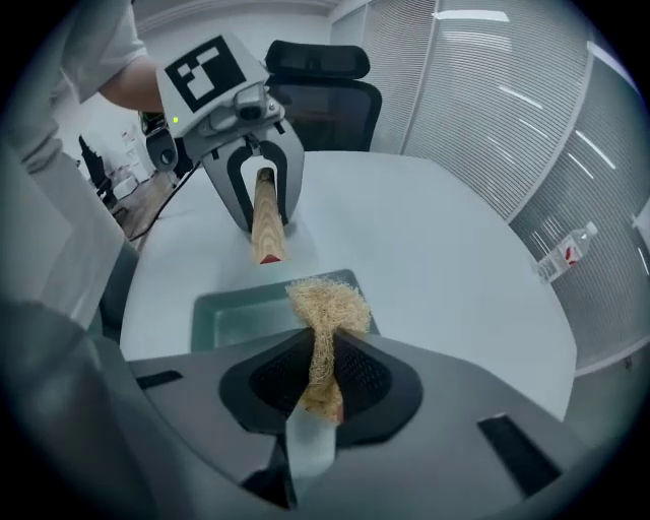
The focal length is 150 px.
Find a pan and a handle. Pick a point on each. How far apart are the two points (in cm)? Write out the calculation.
Pan: at (244, 310), depth ≈ 15.1 cm
Handle: at (266, 230), depth ≈ 15.6 cm
Difference in the image plane ≈ 9.0 cm
Depth difference = 15.6 - 15.1 = 0.5 cm
Distance = √(difference in the image plane² + depth difference²) = √(9.0² + 0.5²) = 9.0 cm
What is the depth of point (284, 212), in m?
0.17
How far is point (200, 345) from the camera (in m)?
0.11
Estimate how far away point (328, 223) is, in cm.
24.2
